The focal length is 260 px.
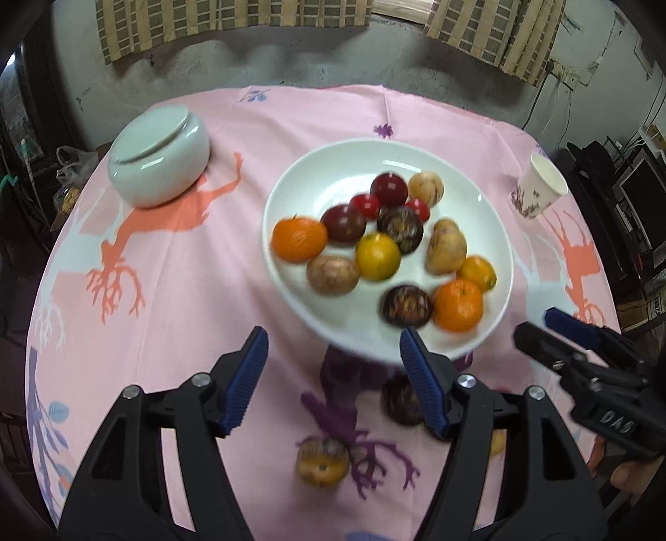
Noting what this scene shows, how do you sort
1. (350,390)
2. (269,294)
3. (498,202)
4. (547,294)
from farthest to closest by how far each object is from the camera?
(498,202), (547,294), (269,294), (350,390)

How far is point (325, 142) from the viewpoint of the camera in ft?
1.000

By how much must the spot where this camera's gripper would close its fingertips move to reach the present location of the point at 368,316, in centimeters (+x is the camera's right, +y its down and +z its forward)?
(3.0, 0.9, 8.2)

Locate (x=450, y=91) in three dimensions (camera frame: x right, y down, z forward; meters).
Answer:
(0.444, -0.653, 0.729)

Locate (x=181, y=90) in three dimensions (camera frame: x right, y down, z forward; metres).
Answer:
(-0.573, -0.659, 0.670)

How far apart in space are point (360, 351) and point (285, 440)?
3.77 inches

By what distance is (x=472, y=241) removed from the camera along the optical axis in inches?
10.28

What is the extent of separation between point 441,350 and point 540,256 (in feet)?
0.743

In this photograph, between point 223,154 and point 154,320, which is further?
point 223,154

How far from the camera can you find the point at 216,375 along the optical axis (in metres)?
0.077

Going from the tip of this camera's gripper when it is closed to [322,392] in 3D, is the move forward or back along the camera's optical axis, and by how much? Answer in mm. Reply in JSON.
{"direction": "forward", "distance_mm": 53}

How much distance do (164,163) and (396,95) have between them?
404 millimetres

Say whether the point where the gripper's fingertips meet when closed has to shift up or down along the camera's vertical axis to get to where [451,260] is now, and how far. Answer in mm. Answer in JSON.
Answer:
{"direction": "up", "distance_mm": 39}

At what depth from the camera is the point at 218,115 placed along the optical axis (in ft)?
1.060

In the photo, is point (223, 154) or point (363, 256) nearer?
point (363, 256)

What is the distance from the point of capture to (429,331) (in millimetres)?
207

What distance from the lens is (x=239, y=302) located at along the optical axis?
20.6 cm

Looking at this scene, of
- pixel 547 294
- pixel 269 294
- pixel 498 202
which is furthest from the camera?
pixel 498 202

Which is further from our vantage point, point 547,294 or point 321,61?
point 321,61

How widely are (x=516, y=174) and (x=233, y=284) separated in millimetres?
453

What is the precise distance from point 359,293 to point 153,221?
244 millimetres

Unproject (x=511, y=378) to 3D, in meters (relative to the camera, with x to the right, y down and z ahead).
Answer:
(0.185, 0.118, 0.197)

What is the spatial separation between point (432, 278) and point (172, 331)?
24.8 centimetres

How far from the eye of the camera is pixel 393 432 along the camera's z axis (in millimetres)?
173

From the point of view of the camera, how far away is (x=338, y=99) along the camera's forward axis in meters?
0.372

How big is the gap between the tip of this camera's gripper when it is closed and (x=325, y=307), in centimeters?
7.3

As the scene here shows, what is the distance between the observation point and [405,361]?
105mm
